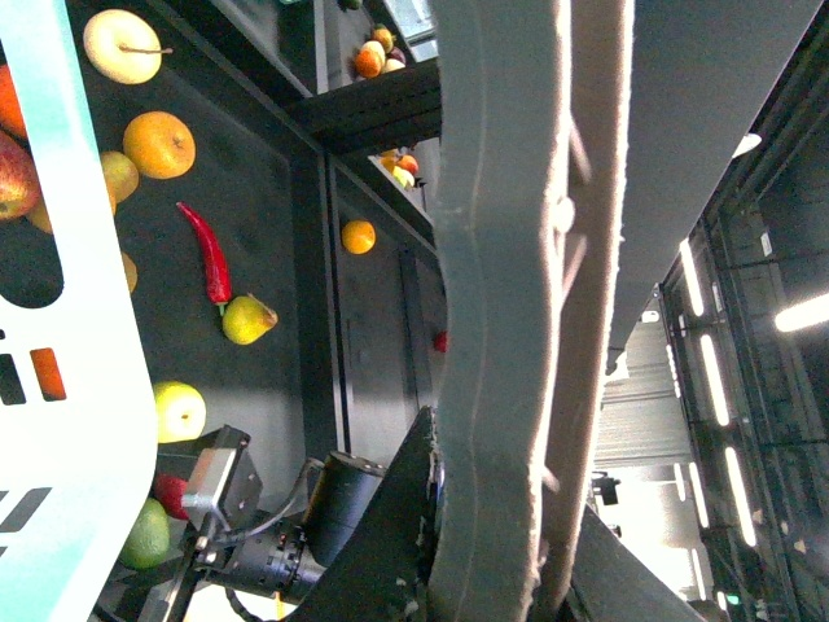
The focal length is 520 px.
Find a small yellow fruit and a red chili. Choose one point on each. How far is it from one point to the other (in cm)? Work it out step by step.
Small yellow fruit: at (246, 320), depth ≈ 74.0 cm
Red chili: at (216, 272), depth ≈ 73.2 cm
Difference in the image plane ≈ 7.9 cm
Depth difference = 74.0 − 73.2 = 0.8 cm
Straight-line distance = √(difference in the image plane² + depth difference²) = √(7.9² + 0.8²) = 7.9 cm
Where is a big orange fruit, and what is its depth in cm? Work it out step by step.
Pixel: (159, 143)
Edge pixels: (159, 112), (159, 178)
Size in the image = 178 − 112 = 66 px
Actual size ≈ 8.1 cm
Depth = focal length × actual size / size in the image = 520 × 8.1 / 66 = 63.8 cm
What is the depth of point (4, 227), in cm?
48.2
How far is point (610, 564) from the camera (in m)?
0.06
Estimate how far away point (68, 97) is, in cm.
19.8
